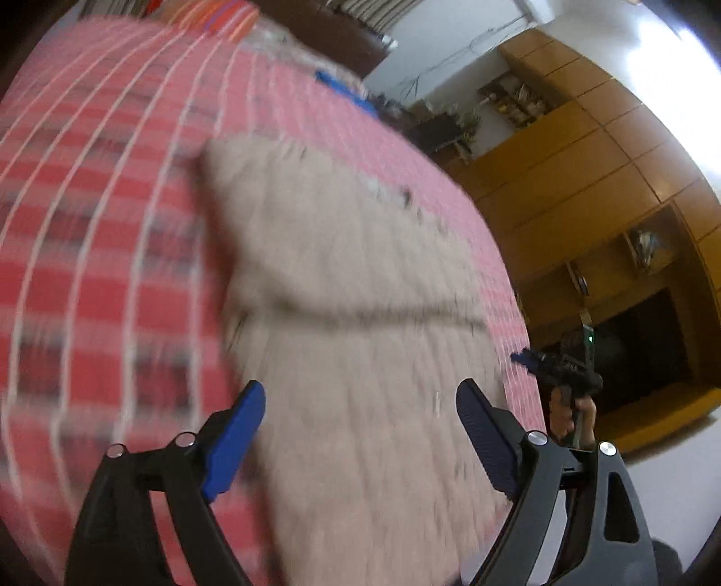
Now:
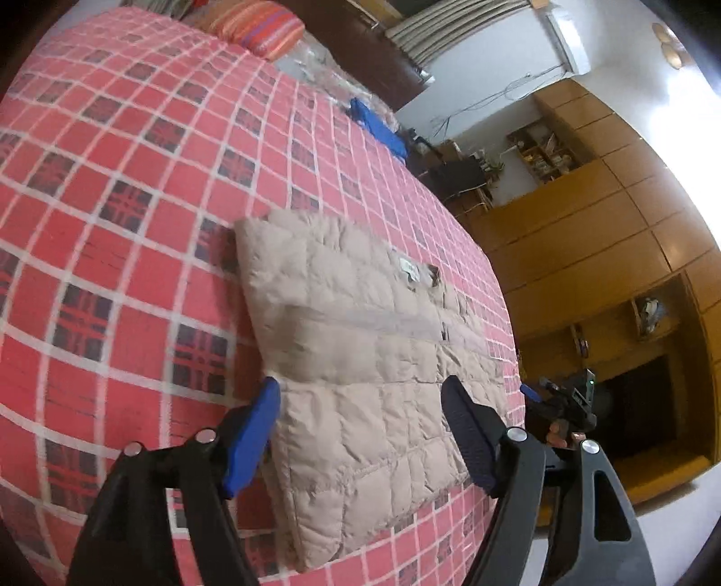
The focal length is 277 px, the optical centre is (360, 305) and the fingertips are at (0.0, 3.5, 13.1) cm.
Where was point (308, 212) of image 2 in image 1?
[268, 139]
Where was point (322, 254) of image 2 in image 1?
[283, 170]
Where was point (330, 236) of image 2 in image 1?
[290, 154]
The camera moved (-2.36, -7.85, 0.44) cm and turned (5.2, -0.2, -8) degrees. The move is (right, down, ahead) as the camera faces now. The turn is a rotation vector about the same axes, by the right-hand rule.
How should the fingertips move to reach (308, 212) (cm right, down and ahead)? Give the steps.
Same point in image 1: (268, 139)
Lens distortion: too large to triangulate
Depth ≈ 26.9 cm
Right of the camera ≈ -5.3 cm
Down from the camera ≈ -9.4 cm
Offset = (right, down, depth) − fingertips = (-5.3, -9.4, 26.9) − (0.0, 3.5, 13.1) = (-5.3, -12.9, 13.8) cm
If I closed now, would that point be between the fingertips? no
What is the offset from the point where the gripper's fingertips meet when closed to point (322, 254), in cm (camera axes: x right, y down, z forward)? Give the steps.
Same point in image 1: (283, 170)
Lens distortion: too large to triangulate
Depth ≈ 24.7 cm
Right of the camera = (x − centre x) × depth / focal length = (322 − 360) × 24.7 / 277 = -3.4 cm
Down from the camera = (y − centre y) × depth / focal length = (254 − 305) × 24.7 / 277 = -4.5 cm
Offset = (right, down, depth) − fingertips = (-3.4, -4.5, 24.7) − (0.0, 3.5, 13.1) = (-3.4, -8.0, 11.6) cm
If I closed now, would that point be between the fingertips? no
